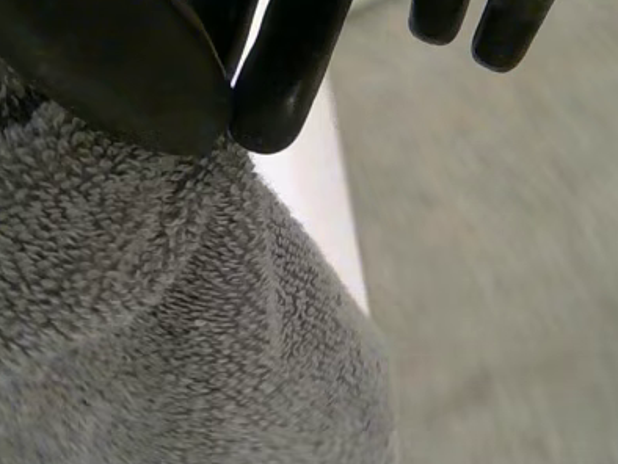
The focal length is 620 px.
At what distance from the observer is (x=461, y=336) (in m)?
0.722

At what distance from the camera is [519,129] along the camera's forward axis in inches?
30.56

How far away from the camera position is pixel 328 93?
927 millimetres

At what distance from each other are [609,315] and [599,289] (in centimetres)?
2.9

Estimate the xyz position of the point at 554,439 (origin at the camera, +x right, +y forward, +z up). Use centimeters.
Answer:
(24.2, 64.4, -20.5)

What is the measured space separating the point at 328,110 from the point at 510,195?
0.953ft

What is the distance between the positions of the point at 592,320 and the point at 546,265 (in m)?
0.074

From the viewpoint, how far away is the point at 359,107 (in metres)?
0.902

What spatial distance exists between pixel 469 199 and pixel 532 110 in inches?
5.33

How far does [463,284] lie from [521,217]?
103 mm

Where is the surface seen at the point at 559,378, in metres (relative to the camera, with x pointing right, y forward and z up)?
(0.254, 0.661, -0.149)

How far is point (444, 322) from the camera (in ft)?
2.414

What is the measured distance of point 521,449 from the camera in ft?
2.145

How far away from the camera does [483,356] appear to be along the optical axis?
703 mm

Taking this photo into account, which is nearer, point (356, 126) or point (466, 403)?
point (466, 403)

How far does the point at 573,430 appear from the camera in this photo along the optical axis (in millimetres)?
639

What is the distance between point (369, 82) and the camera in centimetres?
91.1

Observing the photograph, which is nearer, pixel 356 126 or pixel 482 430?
pixel 482 430

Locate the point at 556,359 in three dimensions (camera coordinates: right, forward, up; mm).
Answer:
(254, 669, -132)

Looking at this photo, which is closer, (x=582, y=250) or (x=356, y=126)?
(x=582, y=250)

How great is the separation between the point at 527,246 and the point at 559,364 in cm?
13.3
